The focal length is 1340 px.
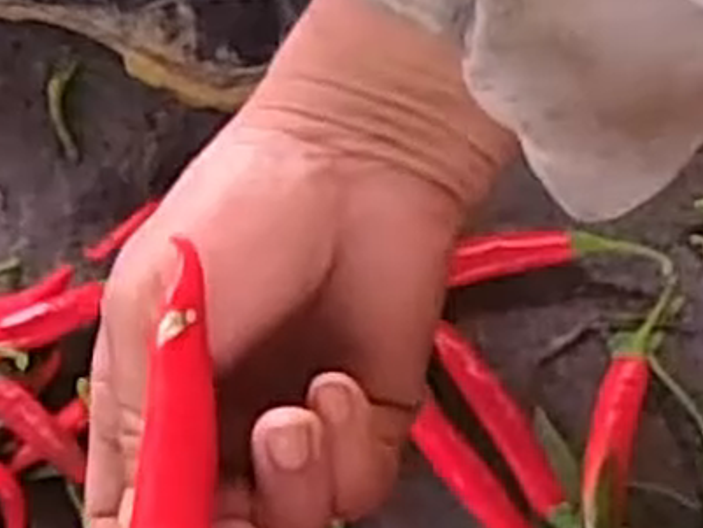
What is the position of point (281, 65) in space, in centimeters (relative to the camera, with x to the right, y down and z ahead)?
(-1.8, -4.9, 33.9)

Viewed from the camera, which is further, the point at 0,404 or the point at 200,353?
the point at 0,404

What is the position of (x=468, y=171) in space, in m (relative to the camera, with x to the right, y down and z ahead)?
(0.029, -0.023, 0.343)

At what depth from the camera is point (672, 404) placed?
602 millimetres

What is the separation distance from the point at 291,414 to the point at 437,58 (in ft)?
0.307

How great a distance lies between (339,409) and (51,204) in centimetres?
35.1

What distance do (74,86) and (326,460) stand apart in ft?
1.256

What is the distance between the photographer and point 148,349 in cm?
31.5

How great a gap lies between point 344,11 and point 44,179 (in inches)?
13.29

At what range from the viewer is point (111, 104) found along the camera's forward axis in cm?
64.4

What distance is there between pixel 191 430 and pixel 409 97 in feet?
0.317

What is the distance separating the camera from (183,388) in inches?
12.25

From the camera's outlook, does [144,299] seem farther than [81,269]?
No

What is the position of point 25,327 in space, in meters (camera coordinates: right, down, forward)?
(-0.144, 0.028, 0.584)

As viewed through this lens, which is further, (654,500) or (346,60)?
(654,500)

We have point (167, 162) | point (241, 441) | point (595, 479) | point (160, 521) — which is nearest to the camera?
point (160, 521)

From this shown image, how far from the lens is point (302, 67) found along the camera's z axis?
33.5 cm

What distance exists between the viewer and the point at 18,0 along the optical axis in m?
0.619

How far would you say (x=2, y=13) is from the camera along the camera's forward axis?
642mm

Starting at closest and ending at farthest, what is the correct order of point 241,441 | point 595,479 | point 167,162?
1. point 241,441
2. point 595,479
3. point 167,162

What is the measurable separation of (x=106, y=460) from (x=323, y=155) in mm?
98

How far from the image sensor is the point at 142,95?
0.646 meters

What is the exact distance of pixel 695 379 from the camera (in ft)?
2.000
